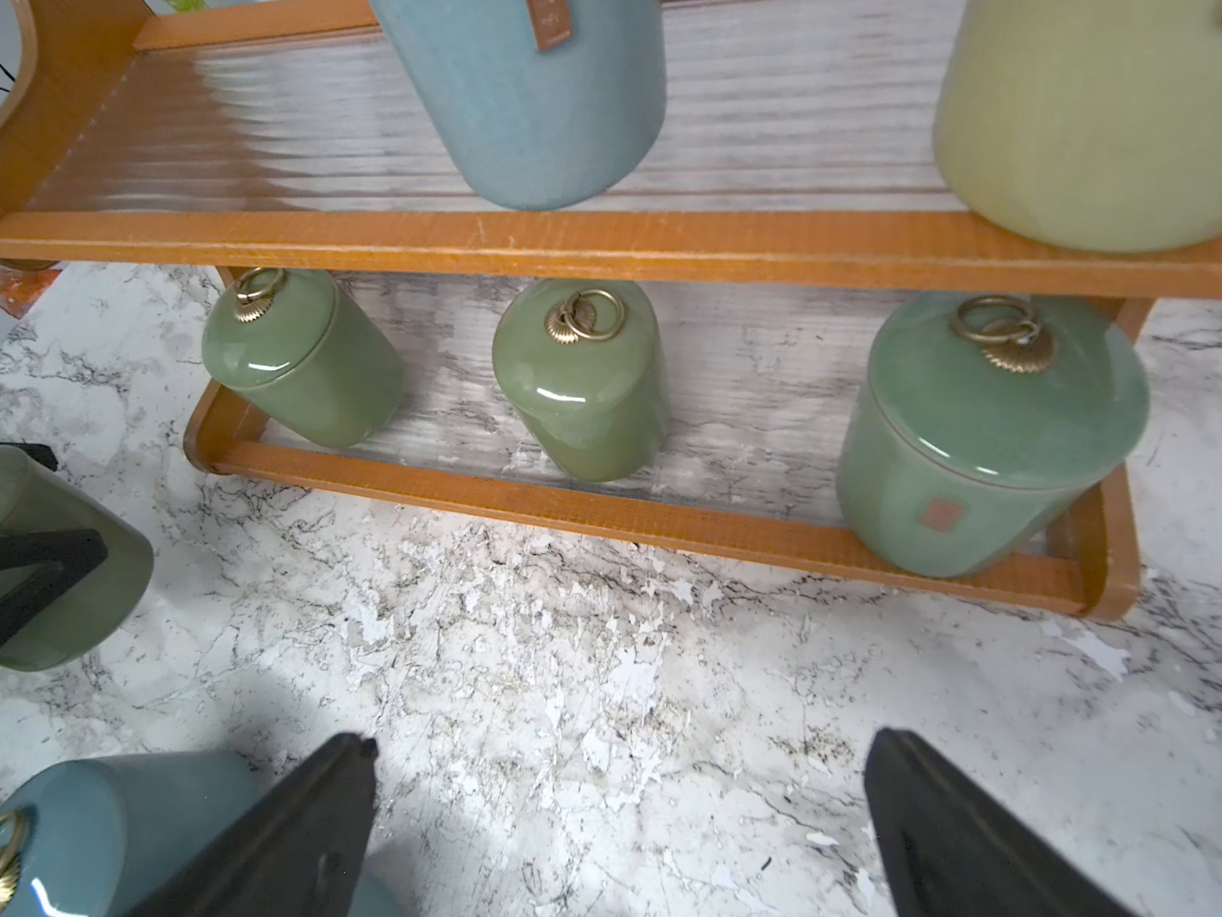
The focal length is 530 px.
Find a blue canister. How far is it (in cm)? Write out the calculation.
Pixel: (549, 122)
Endpoints: (424, 105), (665, 105)
Span in pixels = 665 − 424 = 241 px
True span ≈ 7.1 cm
Distance from the camera = focal length × true span / span in pixels = 530 × 7.1 / 241 = 15.6 cm
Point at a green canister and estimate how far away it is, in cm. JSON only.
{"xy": [1003, 396], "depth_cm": 16.2}
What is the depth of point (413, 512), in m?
0.319
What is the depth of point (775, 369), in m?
0.303
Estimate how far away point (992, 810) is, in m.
0.073
